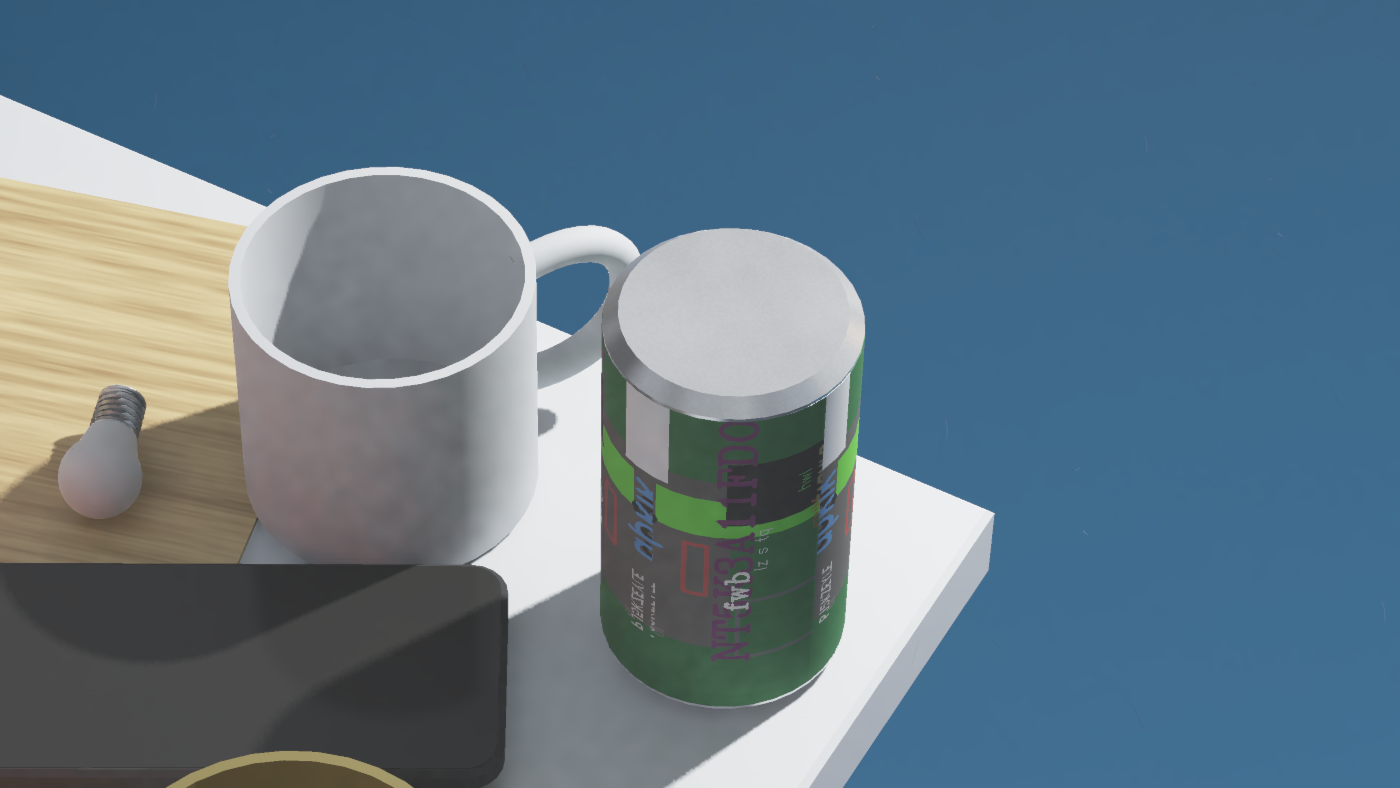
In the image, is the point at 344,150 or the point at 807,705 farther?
the point at 344,150

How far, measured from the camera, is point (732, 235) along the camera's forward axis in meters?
1.10

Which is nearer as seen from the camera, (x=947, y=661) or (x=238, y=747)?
(x=238, y=747)

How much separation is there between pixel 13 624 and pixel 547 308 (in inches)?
51.01

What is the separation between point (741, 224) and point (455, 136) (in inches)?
7.10

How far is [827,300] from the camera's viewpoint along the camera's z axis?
1088mm

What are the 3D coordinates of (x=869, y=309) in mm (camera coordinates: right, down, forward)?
(96, -48, 2448)

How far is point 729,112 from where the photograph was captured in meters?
2.55

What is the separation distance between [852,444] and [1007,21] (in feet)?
5.03

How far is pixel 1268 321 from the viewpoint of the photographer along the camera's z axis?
2448 mm

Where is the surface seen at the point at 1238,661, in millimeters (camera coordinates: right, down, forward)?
(283, 140, 2281)

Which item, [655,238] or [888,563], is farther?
[655,238]

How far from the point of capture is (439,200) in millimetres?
1180

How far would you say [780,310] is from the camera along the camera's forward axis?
1.08 m

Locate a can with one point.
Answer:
[728, 465]

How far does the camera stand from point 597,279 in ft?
8.07

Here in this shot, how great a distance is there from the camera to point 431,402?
1131mm

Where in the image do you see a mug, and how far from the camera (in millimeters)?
(395,314), 1217 millimeters

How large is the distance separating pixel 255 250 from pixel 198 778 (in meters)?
0.16
